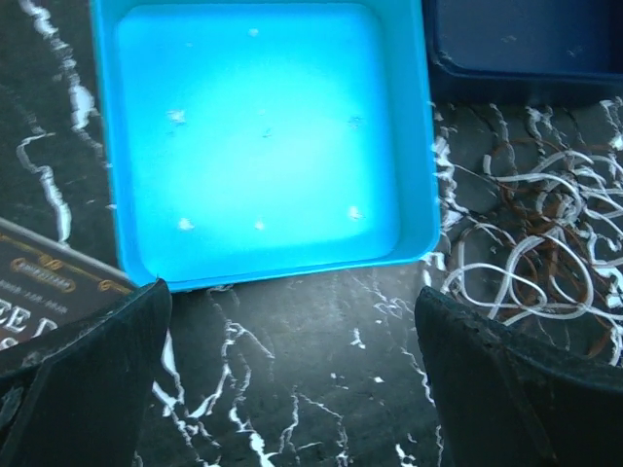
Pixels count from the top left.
Q1. From the camera's view, to reach the dark blue tray at pixel (523, 53), which way must the light blue tray at pixel (265, 94) travel horizontally?
A1. right

Q2. Advancing 8 centimetres: do the gripper fingertips pass the light blue tray at pixel (265, 94)?
A2. nope

